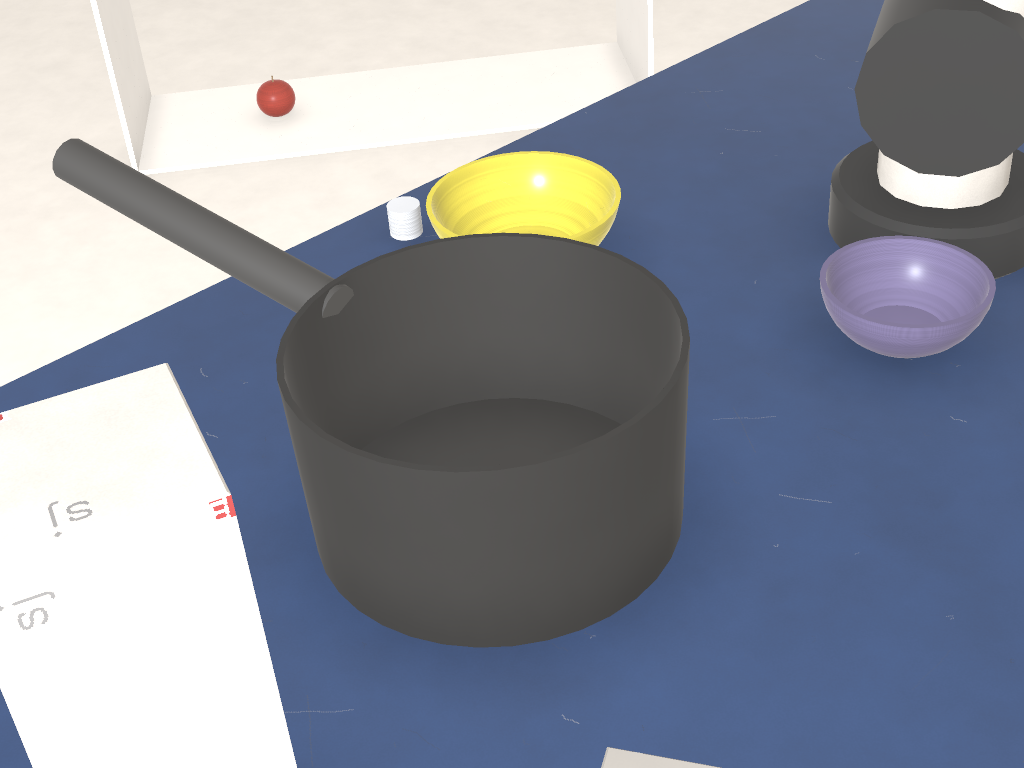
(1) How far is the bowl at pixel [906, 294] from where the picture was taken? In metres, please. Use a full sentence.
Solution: The camera is separated from the bowl at pixel [906, 294] by 0.755 metres.
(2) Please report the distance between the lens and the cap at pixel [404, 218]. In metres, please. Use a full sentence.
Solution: The estimated depth of the cap at pixel [404, 218] from the camera is 0.840 metres.
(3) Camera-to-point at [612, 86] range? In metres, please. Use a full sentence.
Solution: Along the camera's viewing axis, the point at [612, 86] is 2.409 metres out.
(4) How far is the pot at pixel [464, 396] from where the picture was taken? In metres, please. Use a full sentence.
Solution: In this image, the depth of the pot at pixel [464, 396] is roughly 0.710 metres.
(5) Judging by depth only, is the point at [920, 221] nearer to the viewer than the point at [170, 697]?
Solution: no
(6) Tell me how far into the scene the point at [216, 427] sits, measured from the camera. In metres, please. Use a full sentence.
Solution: The distance between the lens and the point at [216, 427] is 0.716 metres.
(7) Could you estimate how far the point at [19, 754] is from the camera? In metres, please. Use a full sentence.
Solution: The camera sees the point at [19, 754] at a depth of 0.557 metres.
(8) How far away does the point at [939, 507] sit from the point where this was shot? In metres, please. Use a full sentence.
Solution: In camera coordinates, the point at [939, 507] has a depth of 0.634 metres.
